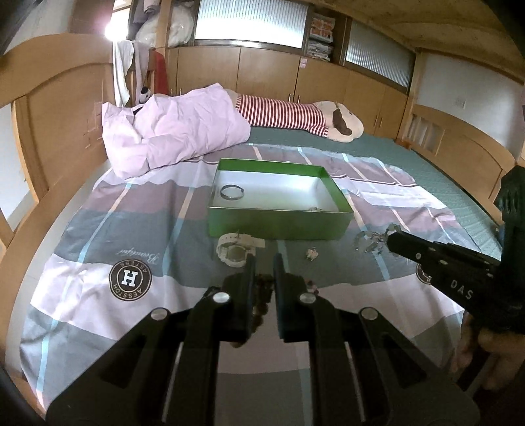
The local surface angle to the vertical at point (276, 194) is 87°.
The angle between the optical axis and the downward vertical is 51°.
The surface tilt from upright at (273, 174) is 8°.
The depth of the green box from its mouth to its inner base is 6.9 cm.
